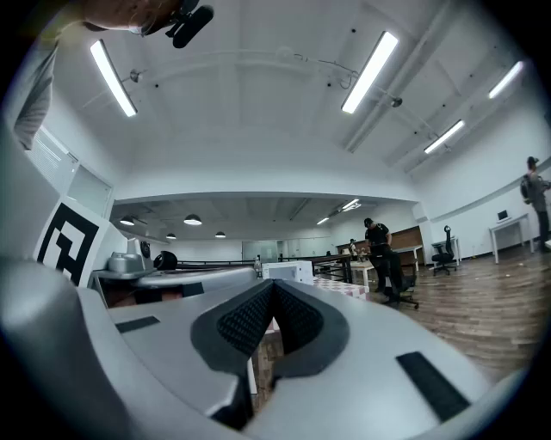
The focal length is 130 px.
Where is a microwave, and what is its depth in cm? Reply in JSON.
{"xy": [288, 272], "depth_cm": 138.3}
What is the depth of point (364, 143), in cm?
259.7
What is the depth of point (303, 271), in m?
1.155
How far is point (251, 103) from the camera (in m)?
1.941
